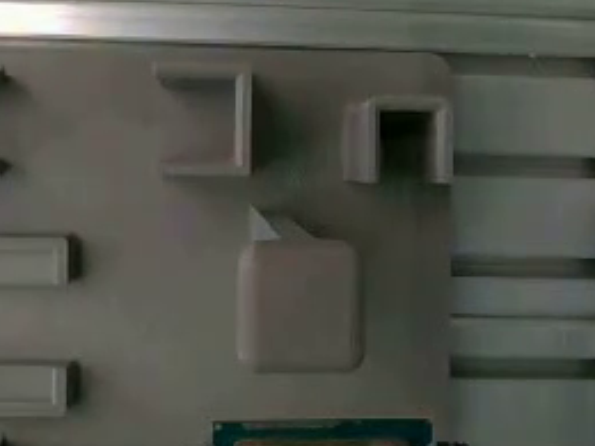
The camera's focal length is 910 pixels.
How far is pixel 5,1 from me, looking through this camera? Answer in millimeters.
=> 339
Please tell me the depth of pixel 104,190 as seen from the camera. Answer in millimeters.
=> 340
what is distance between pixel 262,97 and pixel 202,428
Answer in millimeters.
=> 128
